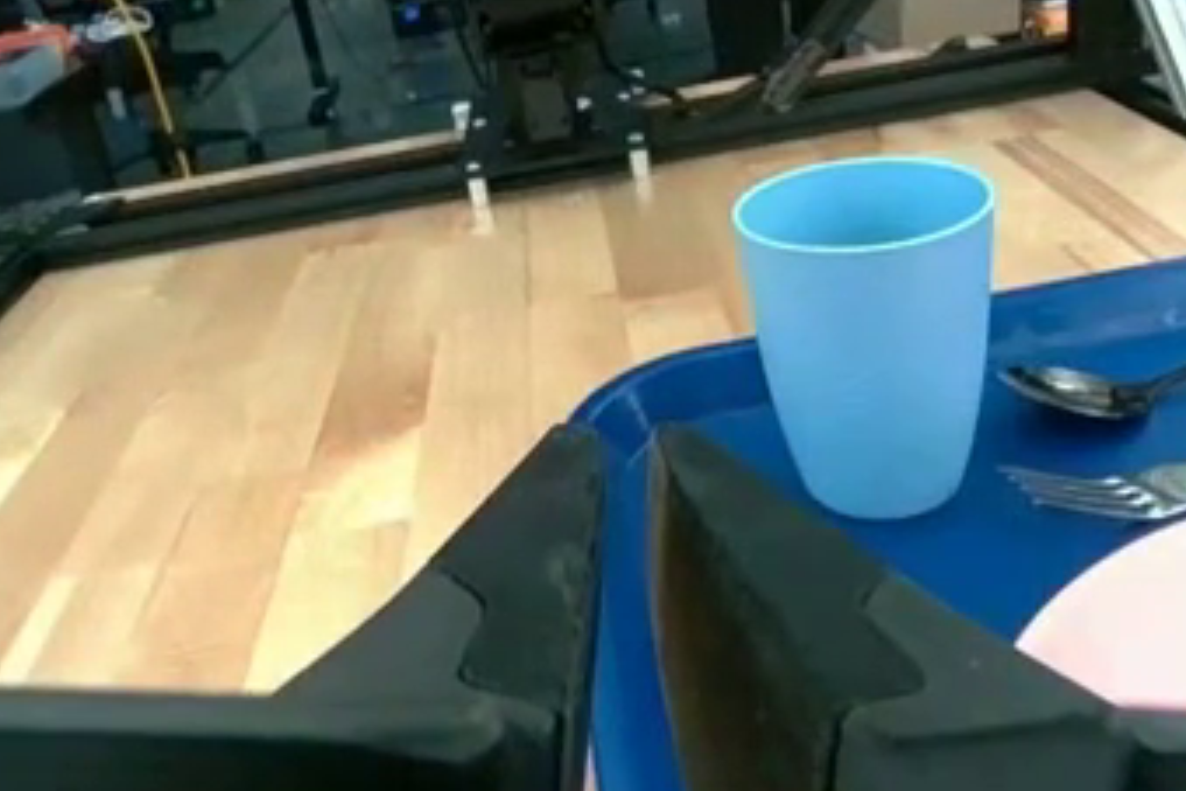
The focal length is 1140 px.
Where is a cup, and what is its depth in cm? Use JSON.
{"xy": [897, 337], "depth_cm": 33.1}
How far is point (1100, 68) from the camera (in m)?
0.78
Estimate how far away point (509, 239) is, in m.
0.69
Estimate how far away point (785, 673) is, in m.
0.07
